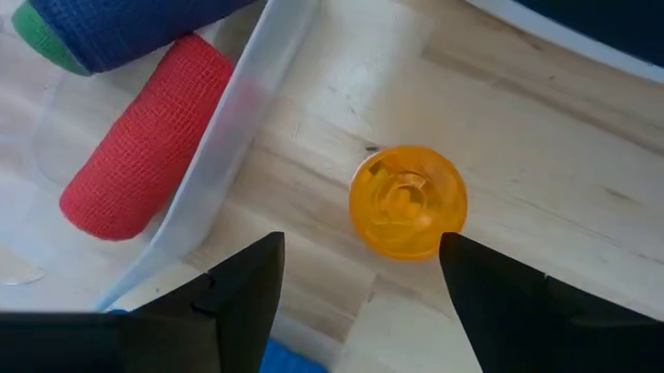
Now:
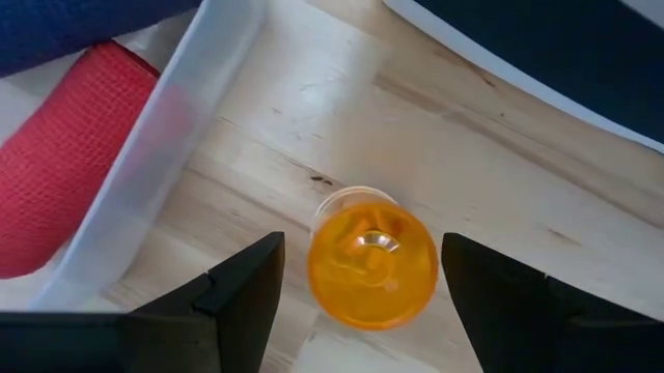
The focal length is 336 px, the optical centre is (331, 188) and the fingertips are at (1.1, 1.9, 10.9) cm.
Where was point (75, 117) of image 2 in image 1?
[169, 98]
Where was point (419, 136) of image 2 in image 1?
[468, 103]
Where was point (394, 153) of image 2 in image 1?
[443, 121]
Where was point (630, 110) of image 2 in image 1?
out of view
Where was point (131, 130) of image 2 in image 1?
[215, 108]
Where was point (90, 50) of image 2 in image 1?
[178, 41]
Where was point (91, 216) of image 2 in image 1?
[183, 187]
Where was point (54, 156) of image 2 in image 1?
[153, 133]
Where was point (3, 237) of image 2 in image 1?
[115, 203]
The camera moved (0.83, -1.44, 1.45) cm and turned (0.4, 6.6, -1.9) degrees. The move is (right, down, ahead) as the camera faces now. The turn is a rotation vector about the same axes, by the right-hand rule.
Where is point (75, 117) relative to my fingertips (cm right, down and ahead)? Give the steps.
Same point in image 1: (169, 98)
Lens distortion: small
Without the rotation = (169, 98) rotated by (-0.4, -6.6, 1.9) degrees = (122, 88)
Disparity in x = 122 - 75 = 47 px
Pixels from centre = 122 - 331 = -209 px
Depth = (focal length · move right - pixels from centre · move ahead) / disparity = (336 · 0.83 - (-209) · 1.45) / 47 = (278.88 - (-303.05)) / 47 = 581.93 / 47 = 12.4 cm
Right of the camera ≈ -9.6 cm
Down from the camera ≈ -2.6 cm
Offset = (right, down, depth) - fingertips = (-9.6, -2.6, 12.4) - (1.1, 1.9, 10.9) = (-10.7, -4.5, 1.5) cm
Between the fingers? no
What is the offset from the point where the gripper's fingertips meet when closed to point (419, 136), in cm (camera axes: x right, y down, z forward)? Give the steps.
Same point in image 1: (468, 103)
Lens distortion: small
Without the rotation = (468, 103) rotated by (-0.4, -6.6, 1.9) degrees = (427, 113)
Disparity in y = 113 - 136 = -23 px
Pixels from centre = 113 - 188 = -75 px
Depth = (focal length · move down - pixels from centre · move ahead) / disparity = (336 · (-1.44) - (-75) · 1.45) / (-23) = (-483.84 - (-108.75)) / (-23) = -375.09 / (-23) = 16.3 cm
Right of the camera = (x - centre x) · depth / focal length = (419 - 331) · 16.3 / 336 = 4.3 cm
Down from the camera = (y - centre y) · depth / focal length = (136 - 188) · 16.3 / 336 = -2.5 cm
Offset = (right, down, depth) - fingertips = (4.3, -2.5, 16.3) - (1.1, 1.9, 10.9) = (3.2, -4.4, 5.4) cm
Between the fingers? no
